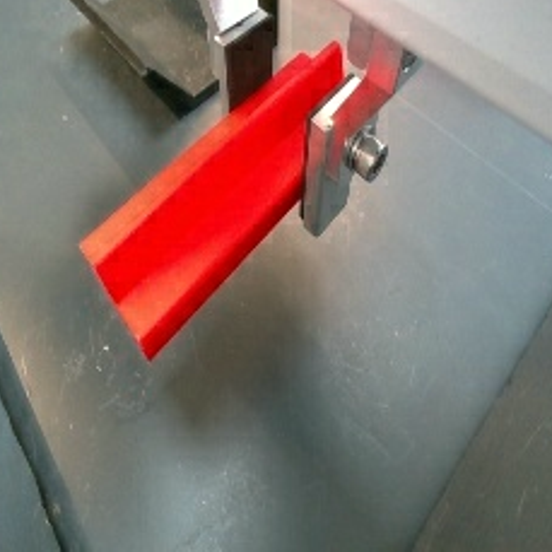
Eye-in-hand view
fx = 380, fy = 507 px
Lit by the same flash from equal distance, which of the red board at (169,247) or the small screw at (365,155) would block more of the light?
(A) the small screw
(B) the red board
(B)
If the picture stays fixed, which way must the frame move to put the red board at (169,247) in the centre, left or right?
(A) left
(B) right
(A)
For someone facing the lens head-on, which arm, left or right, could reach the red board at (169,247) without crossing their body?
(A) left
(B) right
(B)
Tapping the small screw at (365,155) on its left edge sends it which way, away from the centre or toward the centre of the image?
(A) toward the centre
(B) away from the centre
(B)
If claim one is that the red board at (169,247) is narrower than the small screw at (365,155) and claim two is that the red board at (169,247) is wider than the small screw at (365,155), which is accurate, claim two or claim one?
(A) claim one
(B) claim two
(B)
